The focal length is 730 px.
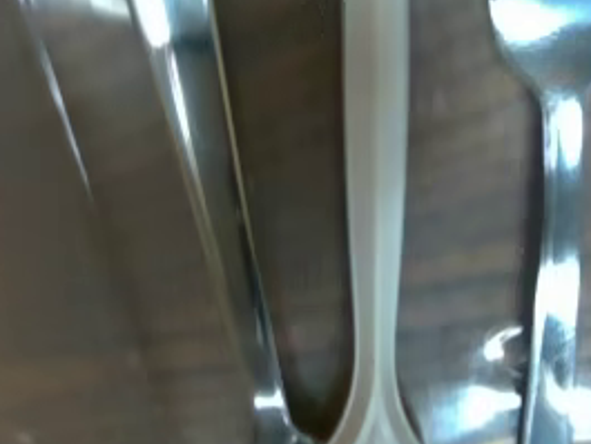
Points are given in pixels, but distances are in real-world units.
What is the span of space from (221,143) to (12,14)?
0.148 ft

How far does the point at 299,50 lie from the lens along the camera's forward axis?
5.31 inches

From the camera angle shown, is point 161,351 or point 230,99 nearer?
point 230,99

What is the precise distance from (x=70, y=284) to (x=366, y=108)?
73 mm

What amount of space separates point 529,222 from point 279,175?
0.050 meters

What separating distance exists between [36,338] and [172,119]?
0.059 meters

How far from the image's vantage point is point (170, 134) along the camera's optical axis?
14.4 centimetres

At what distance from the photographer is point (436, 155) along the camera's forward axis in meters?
0.138

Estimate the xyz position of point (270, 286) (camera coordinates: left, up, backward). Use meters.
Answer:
(0.005, -0.013, -0.151)

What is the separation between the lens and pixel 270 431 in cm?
16.3

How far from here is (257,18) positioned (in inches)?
5.28

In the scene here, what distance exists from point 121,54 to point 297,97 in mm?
34

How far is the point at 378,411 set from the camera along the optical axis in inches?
6.18

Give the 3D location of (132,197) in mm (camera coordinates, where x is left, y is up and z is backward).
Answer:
(32, 5, -149)

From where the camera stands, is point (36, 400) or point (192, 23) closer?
point (192, 23)

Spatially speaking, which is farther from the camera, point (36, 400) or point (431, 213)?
point (36, 400)

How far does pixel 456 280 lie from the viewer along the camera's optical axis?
146mm

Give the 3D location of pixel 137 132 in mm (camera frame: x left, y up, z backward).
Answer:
(30, 17, -145)

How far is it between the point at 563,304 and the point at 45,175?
108 mm

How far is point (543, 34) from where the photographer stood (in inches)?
5.04

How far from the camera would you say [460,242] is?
0.469 ft
